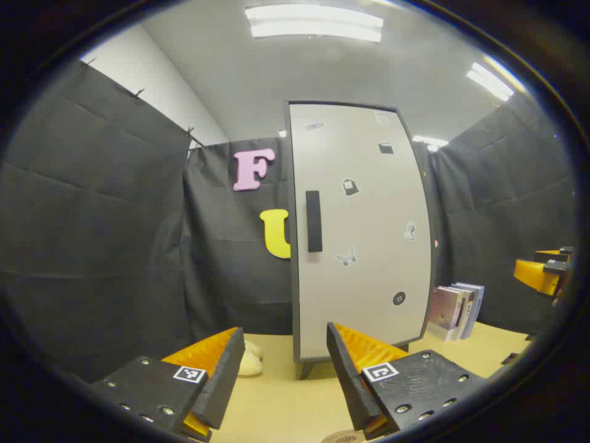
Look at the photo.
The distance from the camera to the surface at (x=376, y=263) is 44.0cm.
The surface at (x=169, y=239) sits 93.6cm from the camera.
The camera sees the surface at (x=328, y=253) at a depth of 45.1cm.
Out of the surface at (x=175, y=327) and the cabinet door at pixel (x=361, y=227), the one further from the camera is the surface at (x=175, y=327).
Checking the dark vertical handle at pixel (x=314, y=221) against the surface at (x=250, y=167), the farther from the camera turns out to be the surface at (x=250, y=167).
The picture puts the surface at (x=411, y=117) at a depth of 205.4cm.
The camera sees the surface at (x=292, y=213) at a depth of 47.0cm.
